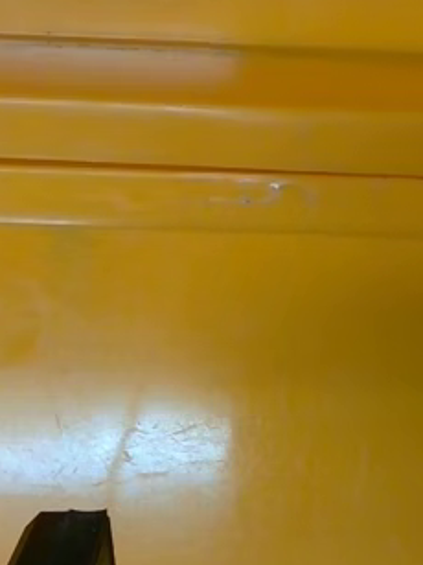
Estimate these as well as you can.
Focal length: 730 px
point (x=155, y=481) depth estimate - 289mm
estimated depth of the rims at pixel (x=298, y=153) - 163mm
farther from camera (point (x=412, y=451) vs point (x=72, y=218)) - Point (x=412, y=451)
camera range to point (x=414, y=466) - 277mm
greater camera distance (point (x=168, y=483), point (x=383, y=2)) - Point (x=168, y=483)
